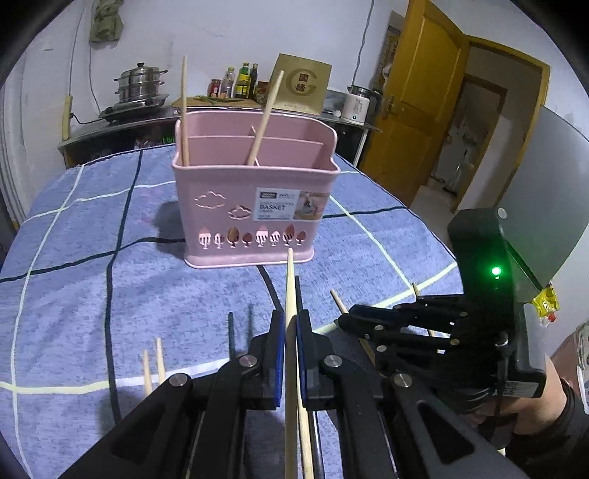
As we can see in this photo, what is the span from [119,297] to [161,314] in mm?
51

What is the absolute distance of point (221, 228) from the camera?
0.201 meters

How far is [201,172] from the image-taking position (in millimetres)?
155

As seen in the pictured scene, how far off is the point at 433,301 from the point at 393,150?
162.9cm

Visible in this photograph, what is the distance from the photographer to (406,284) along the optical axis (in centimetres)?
26.1

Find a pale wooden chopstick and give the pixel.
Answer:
(289, 280)

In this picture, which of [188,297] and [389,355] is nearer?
[389,355]

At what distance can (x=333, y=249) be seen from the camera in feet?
0.911

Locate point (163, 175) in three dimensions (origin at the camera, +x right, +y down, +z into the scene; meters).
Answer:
(-0.229, -0.147, 0.338)

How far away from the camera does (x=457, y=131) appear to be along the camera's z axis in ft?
8.052

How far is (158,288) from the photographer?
18.8 cm

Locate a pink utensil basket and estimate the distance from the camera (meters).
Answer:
[254,206], 0.192 meters

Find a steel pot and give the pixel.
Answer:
(140, 83)

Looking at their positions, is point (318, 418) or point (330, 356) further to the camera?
point (318, 418)

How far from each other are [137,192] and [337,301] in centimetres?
33.6

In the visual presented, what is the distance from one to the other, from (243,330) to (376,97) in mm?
1427

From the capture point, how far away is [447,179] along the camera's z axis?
10.147 feet

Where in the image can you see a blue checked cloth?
(92,295)

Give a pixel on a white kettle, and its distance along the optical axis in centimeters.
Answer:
[356,105], 104.1 centimeters

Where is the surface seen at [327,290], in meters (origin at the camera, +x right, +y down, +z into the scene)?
(0.037, 0.034, 0.231)

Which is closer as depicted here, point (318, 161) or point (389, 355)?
point (389, 355)

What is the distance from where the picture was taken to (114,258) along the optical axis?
19.5 cm
